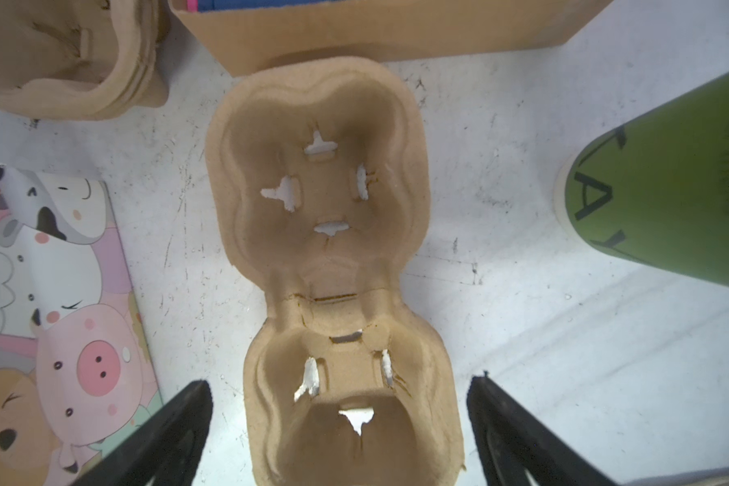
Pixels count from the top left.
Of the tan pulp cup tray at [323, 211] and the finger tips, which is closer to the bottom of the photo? The finger tips
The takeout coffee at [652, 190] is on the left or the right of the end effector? Right
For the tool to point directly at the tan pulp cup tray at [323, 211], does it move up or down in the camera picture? Up
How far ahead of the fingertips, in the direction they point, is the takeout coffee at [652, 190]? 34 mm
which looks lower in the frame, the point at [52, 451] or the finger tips The point at [52, 451]
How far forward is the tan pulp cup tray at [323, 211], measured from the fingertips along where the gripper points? 103 mm
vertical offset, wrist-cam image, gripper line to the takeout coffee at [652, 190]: 56 mm up
